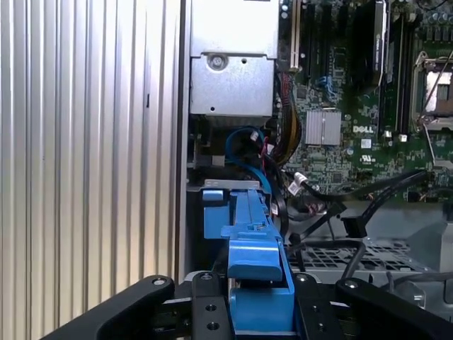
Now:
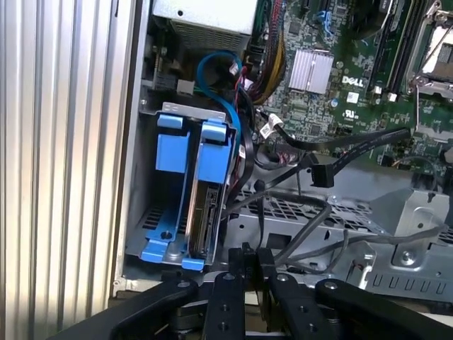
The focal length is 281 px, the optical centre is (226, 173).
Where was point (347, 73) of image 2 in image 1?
[356, 123]
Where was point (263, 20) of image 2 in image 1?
[274, 93]
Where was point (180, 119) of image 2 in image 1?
[221, 192]
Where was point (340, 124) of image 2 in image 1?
[360, 168]
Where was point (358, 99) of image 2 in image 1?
[371, 144]
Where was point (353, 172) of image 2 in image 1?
[382, 211]
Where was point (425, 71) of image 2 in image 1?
[428, 110]
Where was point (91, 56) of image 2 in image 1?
[129, 143]
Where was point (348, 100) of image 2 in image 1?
[362, 146]
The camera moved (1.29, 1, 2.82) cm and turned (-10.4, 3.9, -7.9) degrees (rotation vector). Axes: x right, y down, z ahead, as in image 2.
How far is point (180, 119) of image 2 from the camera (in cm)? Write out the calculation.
Match in image 1: (221, 192)
Lens distortion: small
Without the rotation = (221, 192) rotated by (10.4, -3.9, 7.9) degrees = (203, 139)
Parallax in x = 203 - 180 = 23 px
Pixels from centre = 203 - 226 = -23 px
Depth = (focal length × move right - pixels from centre × move ahead) / parallax = (281 × 1.29 - (-23) × 2.82) / 23 = (362.49 - (-64.86)) / 23 = 427.35 / 23 = 18.6 cm
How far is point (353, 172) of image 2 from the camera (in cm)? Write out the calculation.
Match in image 1: (382, 211)
Lens distortion: small
Without the rotation = (382, 211) rotated by (10.4, -3.9, 7.9) degrees = (353, 178)
Parallax in y = 178 - 172 = 6 px, too small to triangulate
Depth ≈ 36.6 cm
